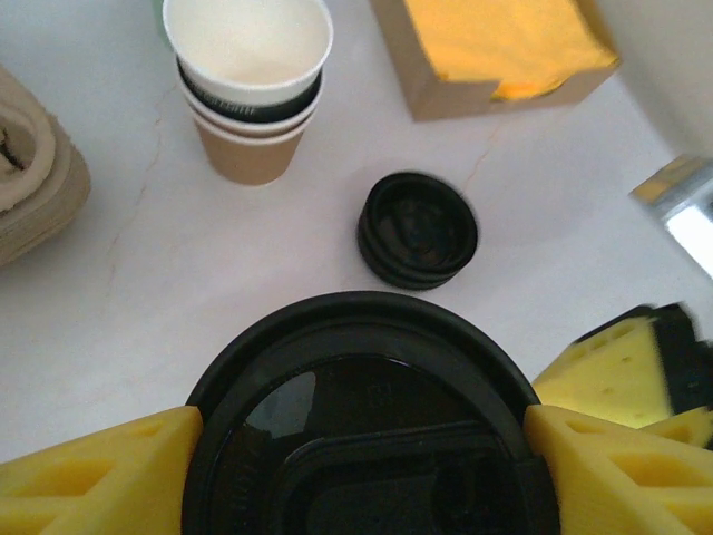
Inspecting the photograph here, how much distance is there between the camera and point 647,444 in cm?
7.2

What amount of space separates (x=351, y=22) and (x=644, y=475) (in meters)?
0.442

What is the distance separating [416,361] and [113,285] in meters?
0.281

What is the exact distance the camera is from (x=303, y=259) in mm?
341

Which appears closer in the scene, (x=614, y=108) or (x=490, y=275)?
(x=490, y=275)

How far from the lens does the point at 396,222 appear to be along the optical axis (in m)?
0.334

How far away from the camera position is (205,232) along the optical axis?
32.8 centimetres

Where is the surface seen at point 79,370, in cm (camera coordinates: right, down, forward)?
(-18.1, 6.7, 28.2)

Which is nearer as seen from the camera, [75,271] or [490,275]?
[75,271]

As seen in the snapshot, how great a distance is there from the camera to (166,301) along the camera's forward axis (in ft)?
1.008

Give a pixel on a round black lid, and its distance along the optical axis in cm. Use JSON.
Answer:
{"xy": [361, 412], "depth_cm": 8.4}

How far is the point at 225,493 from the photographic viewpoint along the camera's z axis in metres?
0.082

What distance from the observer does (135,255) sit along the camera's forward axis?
31.0 cm

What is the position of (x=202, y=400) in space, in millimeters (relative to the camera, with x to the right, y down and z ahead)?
(-32, 28, 90)

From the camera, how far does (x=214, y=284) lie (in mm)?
319

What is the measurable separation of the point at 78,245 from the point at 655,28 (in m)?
0.634

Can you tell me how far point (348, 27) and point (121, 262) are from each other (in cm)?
29.6

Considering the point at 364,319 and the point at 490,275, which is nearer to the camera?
the point at 364,319
